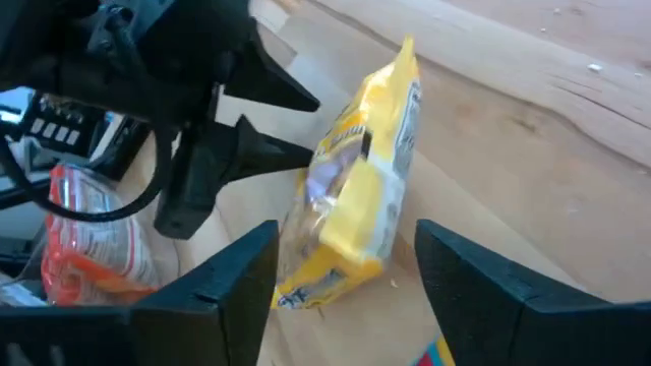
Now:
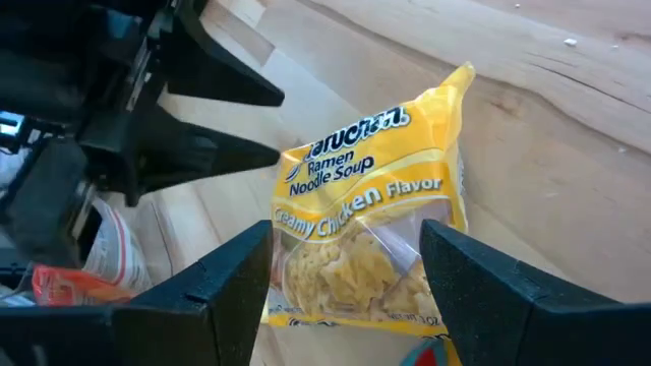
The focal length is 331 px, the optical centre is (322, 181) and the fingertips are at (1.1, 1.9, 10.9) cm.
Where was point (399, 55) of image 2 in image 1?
[423, 69]
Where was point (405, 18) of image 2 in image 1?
[431, 34]
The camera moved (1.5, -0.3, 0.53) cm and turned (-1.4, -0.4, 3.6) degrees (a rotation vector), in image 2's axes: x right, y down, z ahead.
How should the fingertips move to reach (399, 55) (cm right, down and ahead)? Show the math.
Match in image 1: (423, 69)
Lens distortion: small
Corrected for the turn = (423, 69) rotated by (1.4, 0.4, -3.6) degrees = (419, 53)
Disparity in x = 419 − 399 = 20 px
Pixels from centre = 419 − 322 = 97 px
Depth = (focal length × move right − pixels from centre × move ahead) ÷ disparity = (331 × 1.5 − 97 × 0.53) ÷ 20 = (496.5 − 51.41) ÷ 20 = 445.09 ÷ 20 = 22.3 cm
Right of the camera = (x − centre x) × depth ÷ focal length = (399 − 322) × 22.3 ÷ 331 = 5.2 cm
Down from the camera = (y − centre y) × depth ÷ focal length = (55 − 181) × 22.3 ÷ 331 = -8.5 cm
Offset = (right, down, depth) − fingertips = (5.2, -8.5, 22.3) − (1.1, 1.9, 10.9) = (4.1, -10.4, 11.4) cm
Would the fingertips close on that exact spot? no
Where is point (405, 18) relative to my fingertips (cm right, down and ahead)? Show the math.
Match in image 1: (431, 34)
Lens distortion: small
Corrected for the turn = (431, 34) rotated by (1.4, 0.4, -3.6) degrees = (425, 17)
Disparity in x = 425 − 405 = 20 px
Pixels from centre = 425 − 322 = 103 px
Depth = (focal length × move right − pixels from centre × move ahead) ÷ disparity = (331 × 1.5 − 103 × 0.53) ÷ 20 = (496.5 − 54.59) ÷ 20 = 441.91 ÷ 20 = 22.1 cm
Right of the camera = (x − centre x) × depth ÷ focal length = (405 − 322) × 22.1 ÷ 331 = 5.5 cm
Down from the camera = (y − centre y) × depth ÷ focal length = (18 − 181) × 22.1 ÷ 331 = -10.9 cm
Offset = (right, down, depth) − fingertips = (5.5, -10.9, 22.1) − (1.1, 1.9, 10.9) = (4.4, -12.8, 11.2) cm
Would the fingertips close on that exact spot? no
